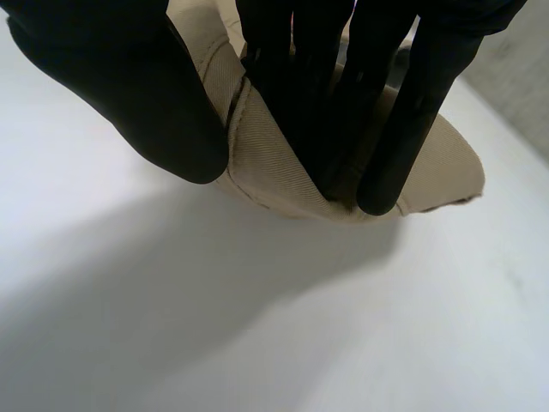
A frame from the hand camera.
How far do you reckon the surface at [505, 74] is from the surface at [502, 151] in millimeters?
145

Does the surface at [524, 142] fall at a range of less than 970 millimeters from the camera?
Yes

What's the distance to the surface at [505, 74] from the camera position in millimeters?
567

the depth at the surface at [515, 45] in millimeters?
544

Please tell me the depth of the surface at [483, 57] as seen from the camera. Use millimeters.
579

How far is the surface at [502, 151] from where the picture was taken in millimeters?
530

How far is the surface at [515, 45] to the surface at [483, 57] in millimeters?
47

